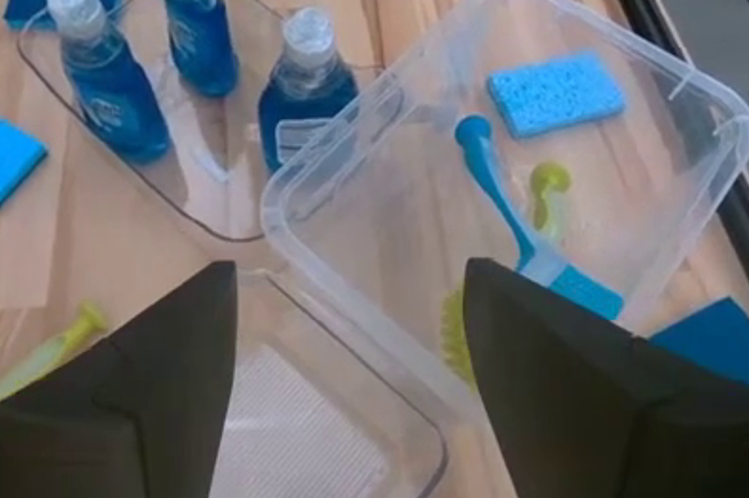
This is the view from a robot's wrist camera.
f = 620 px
- Give the along-axis distance from the fingertip plane to the blue brush at (474, 139).
- roughly 35.5 cm
- Based on this wrist cam shot, is the blue brush at (474, 139) left of where the TCP is now?
- no
